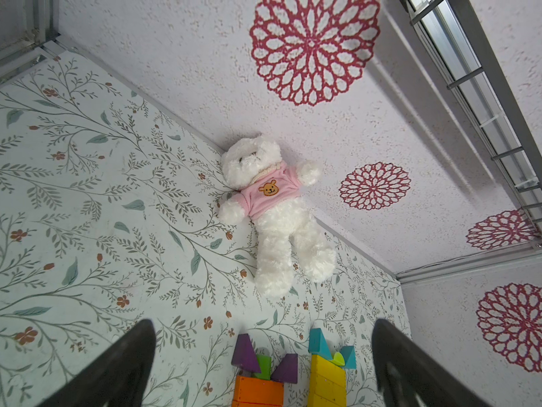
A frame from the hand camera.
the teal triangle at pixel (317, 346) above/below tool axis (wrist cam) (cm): down by 35.2
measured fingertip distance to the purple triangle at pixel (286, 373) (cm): 36.3
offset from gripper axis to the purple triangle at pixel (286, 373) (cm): right by 3.2, then down by 32.6
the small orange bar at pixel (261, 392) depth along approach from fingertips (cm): 12.6
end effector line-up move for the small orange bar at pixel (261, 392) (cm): left by 0.9, then down by 31.6
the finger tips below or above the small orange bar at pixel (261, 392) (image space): above
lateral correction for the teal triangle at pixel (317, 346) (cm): right by 9.9
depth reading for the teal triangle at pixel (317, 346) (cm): 44.6
